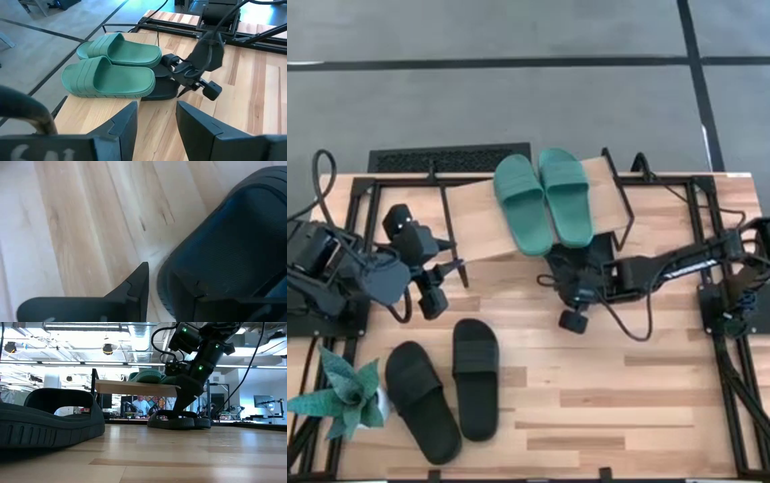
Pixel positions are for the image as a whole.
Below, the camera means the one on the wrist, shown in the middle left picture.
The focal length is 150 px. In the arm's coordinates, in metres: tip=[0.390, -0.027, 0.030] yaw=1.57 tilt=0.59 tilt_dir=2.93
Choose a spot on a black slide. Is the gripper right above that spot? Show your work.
Black slide: at (233, 237)
Spot straight below the gripper: (148, 268)
Error right in the image ≈ 0.071 m
Error up in the image ≈ 0.027 m
Image right, in the arm's axes = (cos(yaw), sin(yaw)) = (cos(1.57), sin(1.57)) = (0.001, 1.000)
Image up, in the arm's axes = (-sin(yaw), cos(yaw)) = (-1.000, 0.001)
Move = error right * image right + error up * image up = 0.071 * (0.001, 1.000) + 0.027 * (-1.000, 0.001) = (-0.027, 0.071) m
Goal = tip + move = (0.390, -0.027) + (-0.027, 0.071) = (0.363, 0.044) m
Distance to move = sqrt((-0.027)^2 + 0.071^2) = 0.076 m
Lined up (within 0.02 m)? 0.076 >= 0.02, so no
